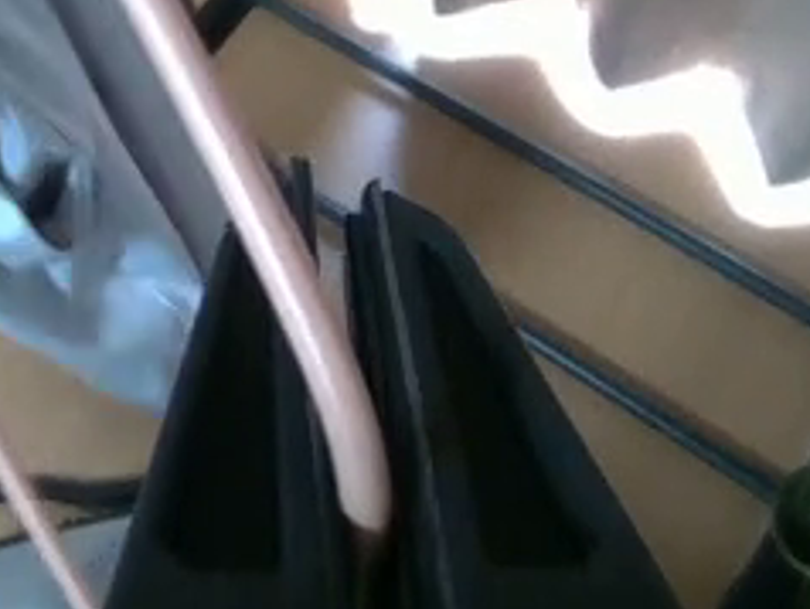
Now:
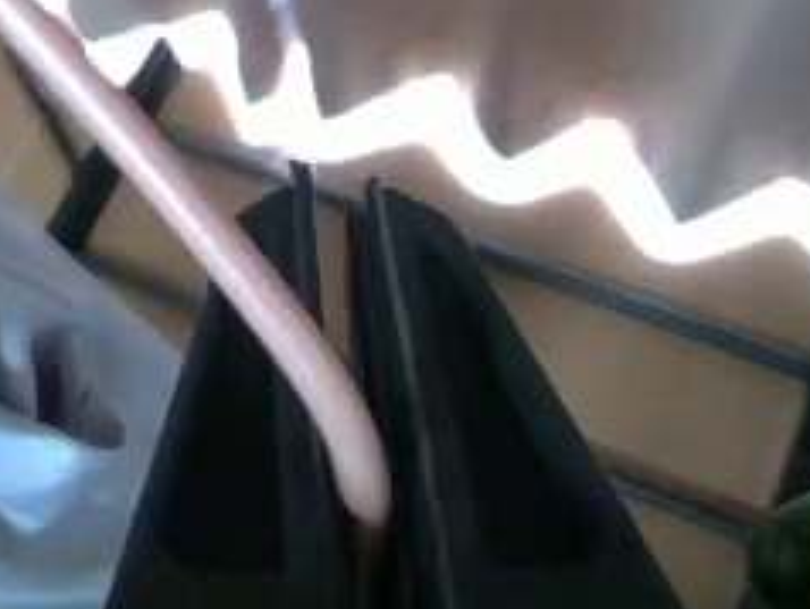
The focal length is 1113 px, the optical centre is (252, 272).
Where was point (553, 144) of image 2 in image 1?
[661, 84]
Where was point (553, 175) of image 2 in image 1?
[654, 115]
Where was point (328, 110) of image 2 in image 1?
[444, 7]
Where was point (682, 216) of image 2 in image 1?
[777, 179]
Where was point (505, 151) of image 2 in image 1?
[612, 82]
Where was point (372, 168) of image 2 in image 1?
[473, 74]
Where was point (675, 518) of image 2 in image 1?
[707, 468]
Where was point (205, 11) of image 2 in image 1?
out of view
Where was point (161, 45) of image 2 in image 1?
out of view
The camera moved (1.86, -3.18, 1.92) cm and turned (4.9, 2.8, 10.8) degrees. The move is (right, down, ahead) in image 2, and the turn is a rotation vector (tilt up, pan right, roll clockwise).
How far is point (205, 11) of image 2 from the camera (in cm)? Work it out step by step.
In image 1: out of view, so can't triangulate
Estimated depth ≈ 109.2 cm
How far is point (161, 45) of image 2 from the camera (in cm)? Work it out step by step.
In image 1: out of view, so can't triangulate
Estimated depth ≈ 115.7 cm
